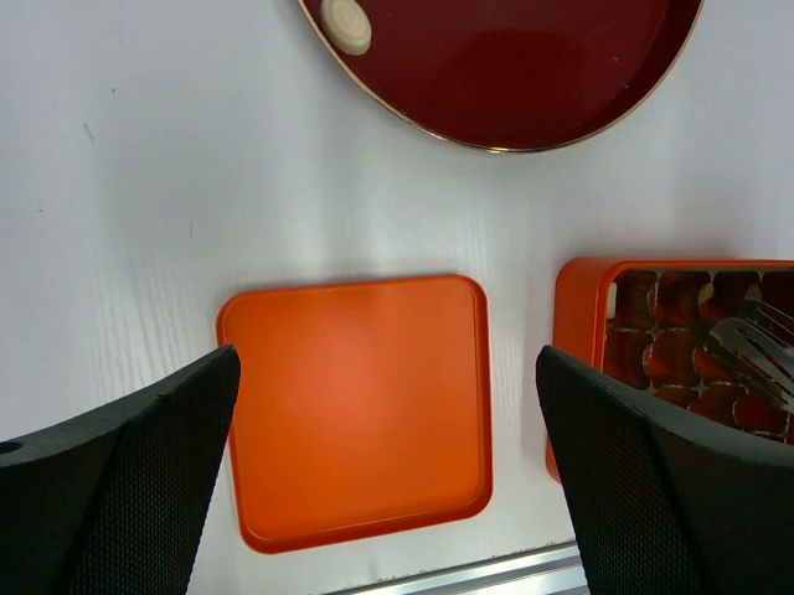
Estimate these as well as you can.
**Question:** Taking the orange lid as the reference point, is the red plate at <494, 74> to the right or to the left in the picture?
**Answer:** right

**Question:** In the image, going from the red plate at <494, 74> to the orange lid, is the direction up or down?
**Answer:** down

